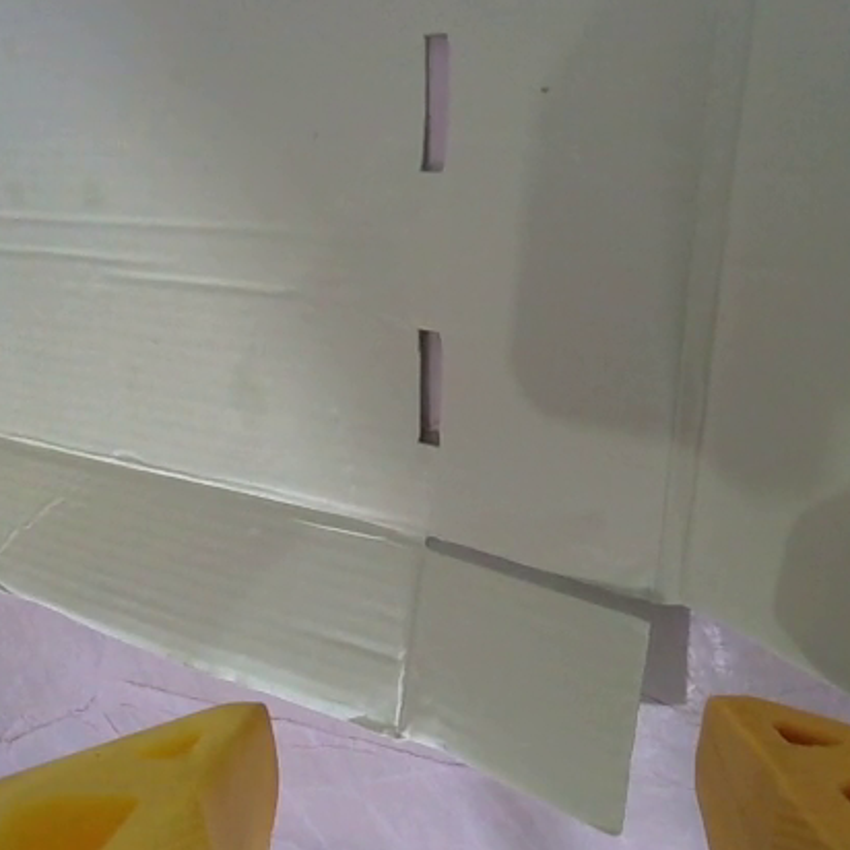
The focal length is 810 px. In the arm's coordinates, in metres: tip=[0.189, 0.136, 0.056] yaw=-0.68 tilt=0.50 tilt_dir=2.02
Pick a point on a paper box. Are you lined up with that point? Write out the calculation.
Paper box: at (601, 263)
Where the gripper would land: (609, 586)
Offset right in the picture ≈ -0.002 m
Offset up in the picture ≈ 0.052 m
Picture right, in the arm's axes = (cos(yaw), sin(yaw)) = (cos(-0.68), sin(-0.68)) = (0.778, -0.629)
Picture up, in the arm's axes = (-sin(yaw), cos(yaw)) = (0.629, 0.778)
Move = offset right * picture right + offset up * picture up = -0.002 * (0.778, -0.629) + 0.052 * (0.629, 0.778) = (0.031, 0.042) m
Goal = tip + move = (0.189, 0.136) + (0.031, 0.042) = (0.220, 0.178) m
Length of the move = sqrt(0.031^2 + 0.042^2) = 0.052 m
Lined up (within 0.02 m)? 0.052 >= 0.02, so no
